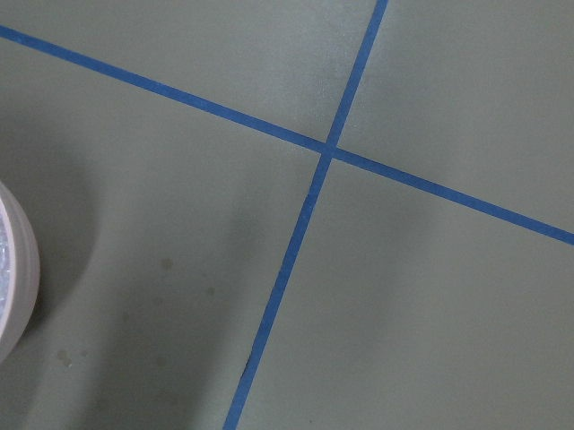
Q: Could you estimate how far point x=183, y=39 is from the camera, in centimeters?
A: 37 centimeters
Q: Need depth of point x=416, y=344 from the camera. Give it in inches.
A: 14 inches
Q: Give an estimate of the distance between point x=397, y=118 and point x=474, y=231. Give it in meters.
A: 0.12 meters
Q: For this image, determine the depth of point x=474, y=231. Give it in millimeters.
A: 369 millimeters
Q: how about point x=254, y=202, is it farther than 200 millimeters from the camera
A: yes
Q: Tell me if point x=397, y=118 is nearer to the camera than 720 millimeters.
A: yes
